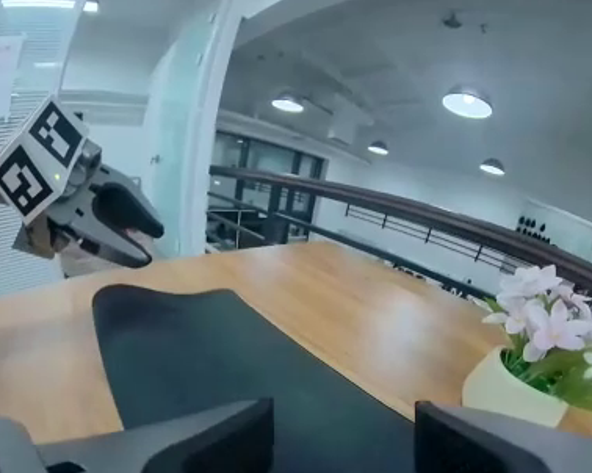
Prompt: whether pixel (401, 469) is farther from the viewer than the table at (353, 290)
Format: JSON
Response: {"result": false}

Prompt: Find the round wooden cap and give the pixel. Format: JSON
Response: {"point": null}

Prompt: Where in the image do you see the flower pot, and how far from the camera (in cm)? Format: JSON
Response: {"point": [525, 390], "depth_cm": 13.9}

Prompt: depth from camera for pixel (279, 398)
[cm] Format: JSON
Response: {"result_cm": 20.8}

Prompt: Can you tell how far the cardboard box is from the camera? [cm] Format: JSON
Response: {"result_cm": null}

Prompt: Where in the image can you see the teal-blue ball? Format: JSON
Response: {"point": null}

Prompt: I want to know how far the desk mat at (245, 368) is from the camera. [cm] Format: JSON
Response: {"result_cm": 24.4}

